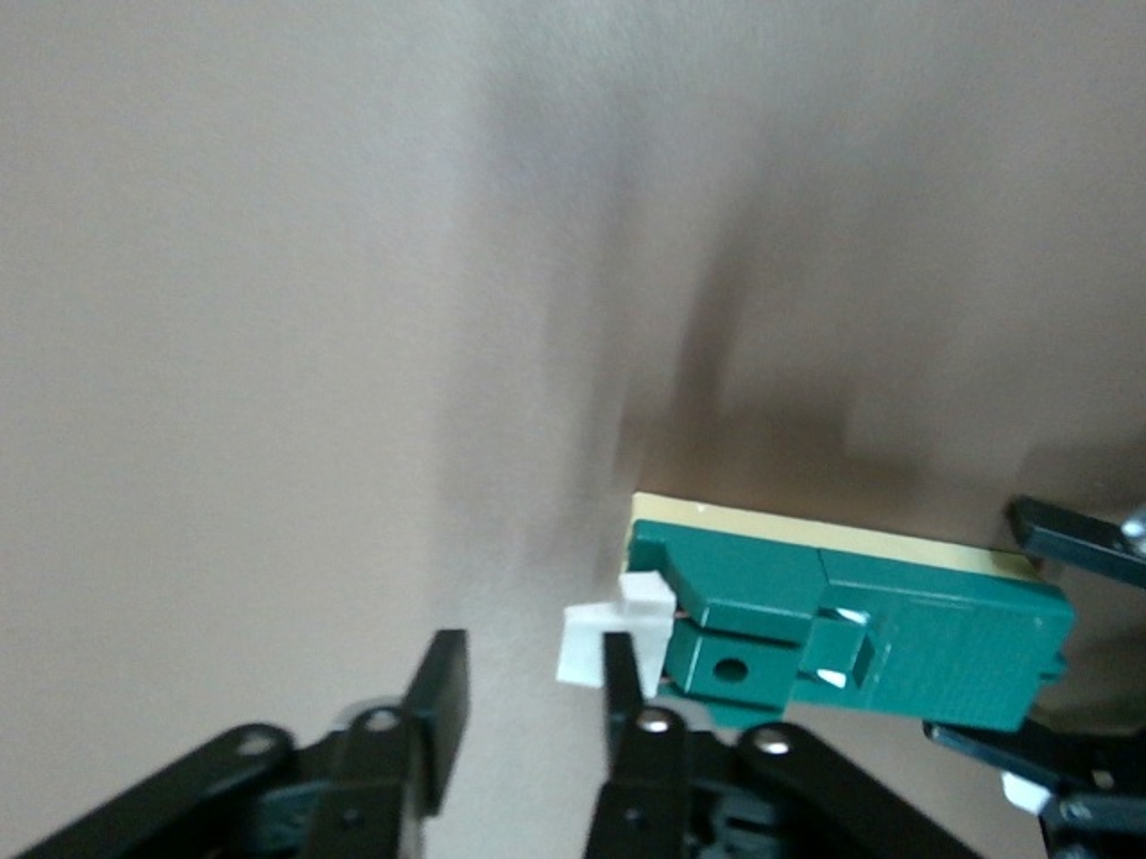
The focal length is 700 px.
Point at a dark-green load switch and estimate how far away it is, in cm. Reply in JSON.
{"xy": [813, 612], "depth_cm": 16.9}
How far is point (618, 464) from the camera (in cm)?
20.5
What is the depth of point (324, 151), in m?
0.18
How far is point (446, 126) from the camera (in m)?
0.17
